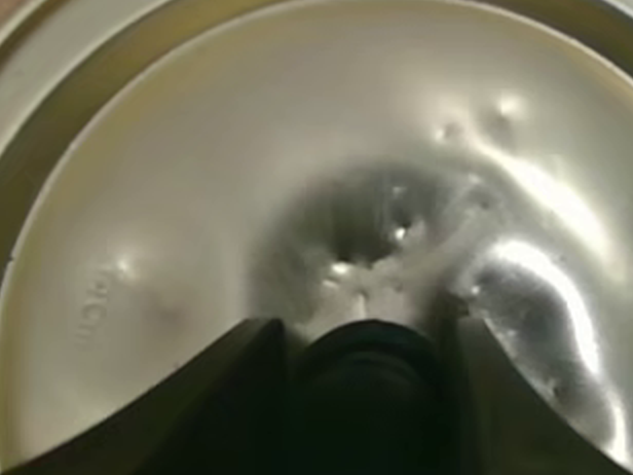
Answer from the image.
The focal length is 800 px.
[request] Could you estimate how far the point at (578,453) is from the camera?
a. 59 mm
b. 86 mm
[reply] b. 86 mm
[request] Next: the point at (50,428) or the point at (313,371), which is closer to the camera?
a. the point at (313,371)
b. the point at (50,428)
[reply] a. the point at (313,371)
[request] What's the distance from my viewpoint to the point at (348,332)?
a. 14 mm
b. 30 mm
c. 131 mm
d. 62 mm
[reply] c. 131 mm
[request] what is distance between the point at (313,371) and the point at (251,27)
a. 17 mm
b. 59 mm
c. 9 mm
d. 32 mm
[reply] b. 59 mm
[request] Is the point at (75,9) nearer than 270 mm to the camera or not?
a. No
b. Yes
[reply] b. Yes
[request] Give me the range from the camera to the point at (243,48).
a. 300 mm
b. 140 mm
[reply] b. 140 mm
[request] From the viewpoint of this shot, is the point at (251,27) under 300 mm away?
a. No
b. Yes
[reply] b. Yes
